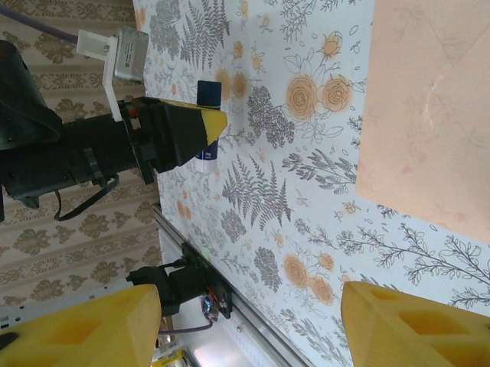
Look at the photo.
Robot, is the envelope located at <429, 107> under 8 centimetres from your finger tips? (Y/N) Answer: N
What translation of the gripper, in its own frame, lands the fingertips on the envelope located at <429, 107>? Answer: right 11.4 centimetres; up 3.6 centimetres; forward 11.9 centimetres
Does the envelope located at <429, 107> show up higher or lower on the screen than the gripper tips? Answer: higher
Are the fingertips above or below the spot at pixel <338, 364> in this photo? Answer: above
